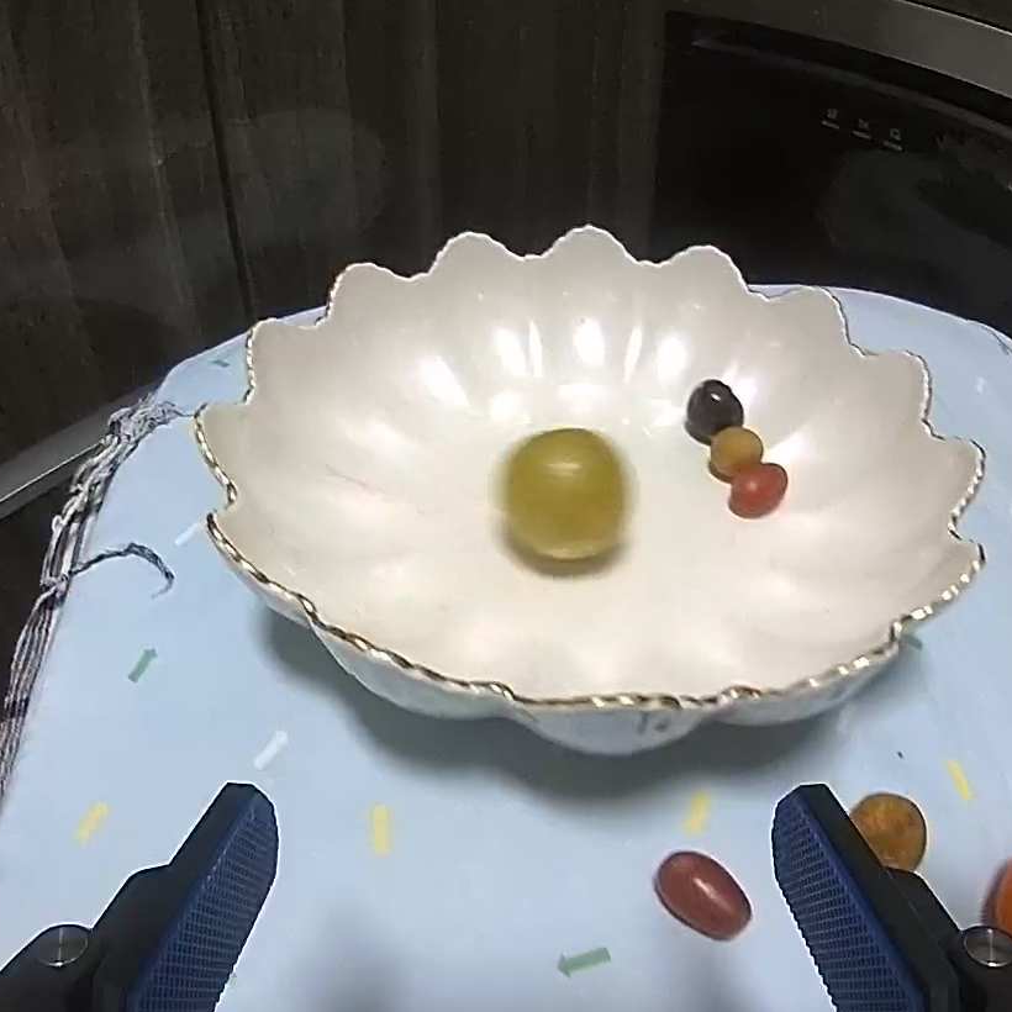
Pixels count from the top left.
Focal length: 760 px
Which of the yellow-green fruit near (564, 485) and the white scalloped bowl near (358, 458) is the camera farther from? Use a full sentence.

Of the yellow-green fruit near (564, 485) and the white scalloped bowl near (358, 458), the one sitting further away is the white scalloped bowl.

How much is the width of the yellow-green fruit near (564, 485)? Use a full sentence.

To grasp the yellow-green fruit near (564, 485), the gripper must open about 0.04 metres.

